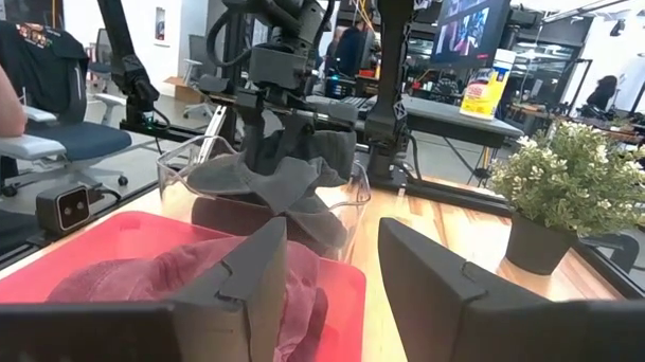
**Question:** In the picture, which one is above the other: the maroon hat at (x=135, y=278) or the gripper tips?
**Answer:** the gripper tips

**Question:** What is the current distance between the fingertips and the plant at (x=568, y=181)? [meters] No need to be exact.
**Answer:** ~0.45 m

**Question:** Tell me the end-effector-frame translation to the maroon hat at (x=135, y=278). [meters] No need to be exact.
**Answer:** 0.14 m to the left; 0.12 m down; 0.12 m forward

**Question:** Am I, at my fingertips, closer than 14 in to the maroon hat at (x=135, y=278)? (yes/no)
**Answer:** yes

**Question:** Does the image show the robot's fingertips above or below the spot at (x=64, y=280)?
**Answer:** above

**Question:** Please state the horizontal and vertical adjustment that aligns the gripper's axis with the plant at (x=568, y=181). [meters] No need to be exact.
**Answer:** 0.32 m to the right; 0.10 m down

